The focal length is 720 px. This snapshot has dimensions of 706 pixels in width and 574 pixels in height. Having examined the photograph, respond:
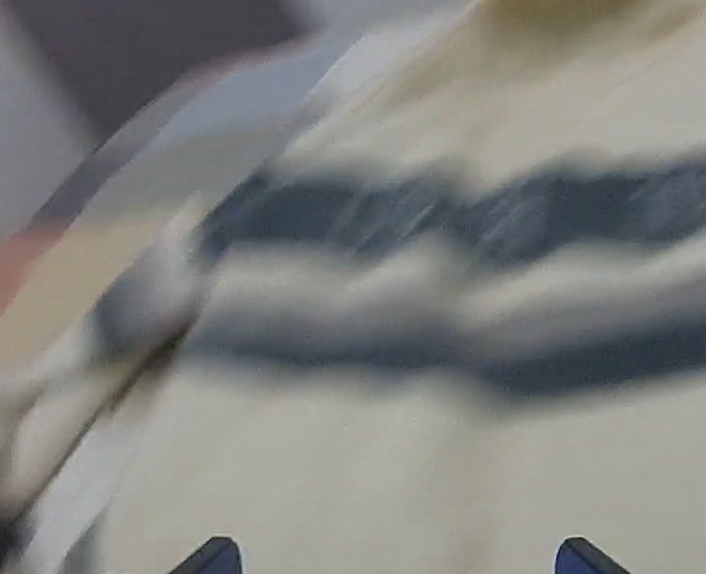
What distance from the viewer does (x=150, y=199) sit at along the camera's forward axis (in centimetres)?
77.8

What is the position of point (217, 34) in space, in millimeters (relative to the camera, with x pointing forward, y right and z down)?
(1637, -327, -613)

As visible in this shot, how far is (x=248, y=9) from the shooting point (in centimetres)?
153.1

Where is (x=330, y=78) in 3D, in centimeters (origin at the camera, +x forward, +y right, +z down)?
(80.4, -2.7, -24.1)

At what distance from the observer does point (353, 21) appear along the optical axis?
4.635 feet

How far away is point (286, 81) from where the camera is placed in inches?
34.57

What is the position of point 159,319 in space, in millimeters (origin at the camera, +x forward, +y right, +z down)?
(440, -121, 18)

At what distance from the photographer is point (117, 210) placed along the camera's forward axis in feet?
2.638

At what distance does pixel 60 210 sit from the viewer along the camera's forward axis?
0.931 metres

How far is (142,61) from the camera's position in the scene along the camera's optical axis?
6.051 feet

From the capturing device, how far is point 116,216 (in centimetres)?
79.4

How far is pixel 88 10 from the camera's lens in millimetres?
1786
